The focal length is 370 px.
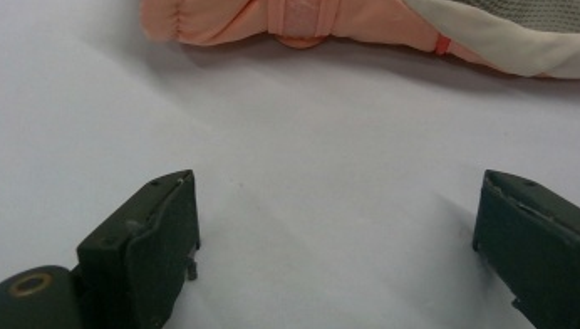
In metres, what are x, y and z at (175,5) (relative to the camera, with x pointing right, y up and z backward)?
(-0.036, 0.050, -0.117)

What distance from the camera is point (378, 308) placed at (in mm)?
101

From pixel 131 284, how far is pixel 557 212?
3.11 inches

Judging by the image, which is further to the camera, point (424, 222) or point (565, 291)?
point (424, 222)

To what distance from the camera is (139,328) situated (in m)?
0.064

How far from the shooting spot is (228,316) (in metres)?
0.101

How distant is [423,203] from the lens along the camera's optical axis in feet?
0.381

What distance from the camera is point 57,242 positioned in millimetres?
112

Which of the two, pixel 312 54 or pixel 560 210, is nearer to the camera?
pixel 560 210

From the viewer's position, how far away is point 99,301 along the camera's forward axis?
63 mm

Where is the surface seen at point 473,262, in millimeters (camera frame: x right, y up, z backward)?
(49, -26, -95)

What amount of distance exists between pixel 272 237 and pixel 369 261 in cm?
3.0

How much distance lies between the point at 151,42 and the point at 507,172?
0.141 m

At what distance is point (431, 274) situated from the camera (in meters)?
0.105

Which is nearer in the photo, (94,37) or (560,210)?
(560,210)

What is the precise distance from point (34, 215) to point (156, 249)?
71 mm

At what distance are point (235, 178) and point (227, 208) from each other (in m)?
0.011

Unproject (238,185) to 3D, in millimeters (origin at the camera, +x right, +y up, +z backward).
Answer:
(-17, -7, -120)

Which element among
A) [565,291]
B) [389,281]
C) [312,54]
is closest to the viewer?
[565,291]

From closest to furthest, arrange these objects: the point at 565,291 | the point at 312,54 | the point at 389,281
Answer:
the point at 565,291, the point at 389,281, the point at 312,54

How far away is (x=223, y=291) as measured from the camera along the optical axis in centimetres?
10.0

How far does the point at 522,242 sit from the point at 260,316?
6.8 centimetres

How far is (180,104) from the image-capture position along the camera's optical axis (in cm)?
13.6
